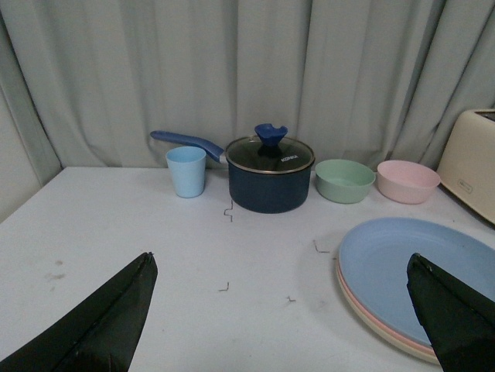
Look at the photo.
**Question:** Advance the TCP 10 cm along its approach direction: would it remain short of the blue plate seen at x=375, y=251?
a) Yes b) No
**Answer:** a)

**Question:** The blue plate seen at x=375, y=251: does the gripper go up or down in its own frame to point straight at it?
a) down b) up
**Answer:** a)

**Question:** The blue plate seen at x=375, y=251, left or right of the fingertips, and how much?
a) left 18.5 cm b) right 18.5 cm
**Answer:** b)

